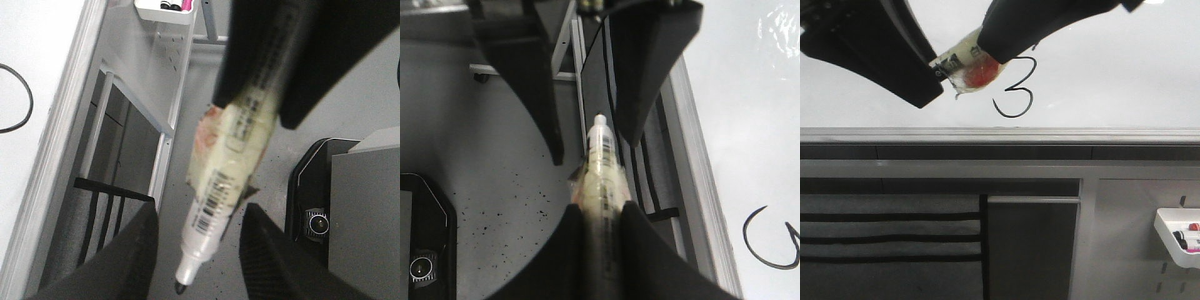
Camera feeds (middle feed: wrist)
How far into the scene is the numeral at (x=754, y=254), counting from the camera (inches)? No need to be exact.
about 10 in

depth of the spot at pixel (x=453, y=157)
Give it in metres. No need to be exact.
about 1.02 m

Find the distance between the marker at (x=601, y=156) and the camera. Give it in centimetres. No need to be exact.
about 13 cm

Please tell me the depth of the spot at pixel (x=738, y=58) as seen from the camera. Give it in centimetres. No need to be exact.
about 30 cm

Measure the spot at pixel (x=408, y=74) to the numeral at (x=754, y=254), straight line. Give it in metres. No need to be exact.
about 1.18 m

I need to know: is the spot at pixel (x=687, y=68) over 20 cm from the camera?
yes

